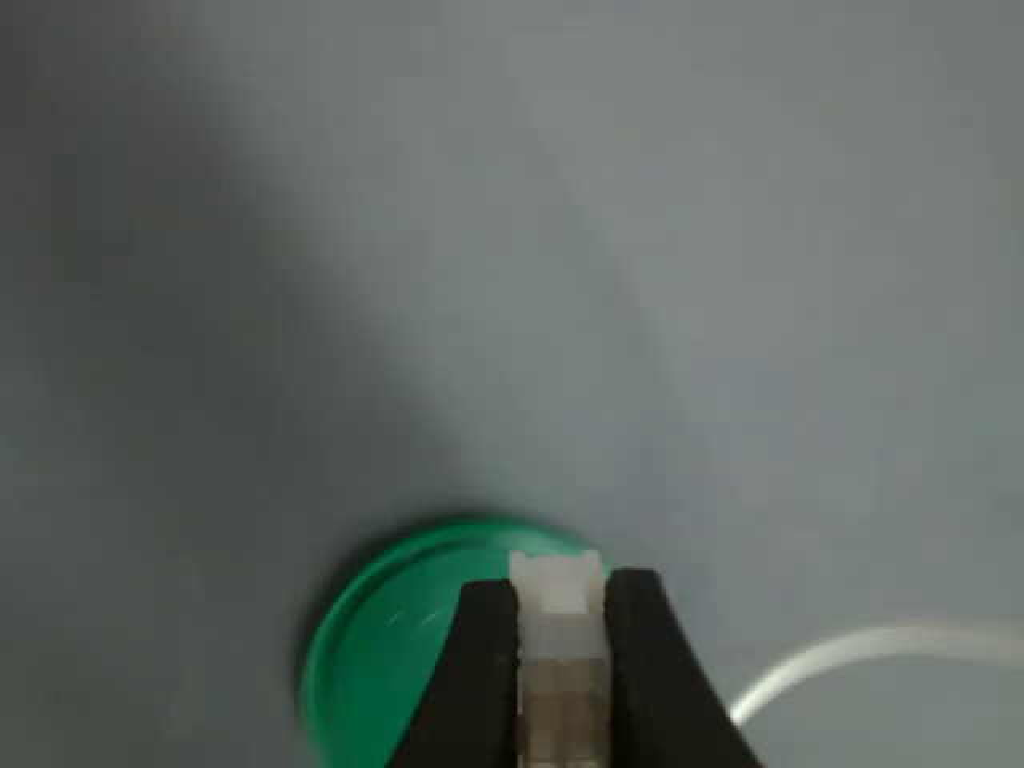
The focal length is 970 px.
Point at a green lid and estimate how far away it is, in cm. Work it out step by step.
Location: (392, 640)
Edge pixels: (311, 734), (506, 522)
Apparent span = sqrt((506 - 311)**2 + (734 - 522)**2) = 288 px
Real span ~ 6.8 cm
Depth = focal length * real span / apparent span = 970 * 6.8 / 288 = 22.9 cm
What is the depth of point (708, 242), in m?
0.22
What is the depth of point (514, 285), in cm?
21.3
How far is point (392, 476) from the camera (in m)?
0.22
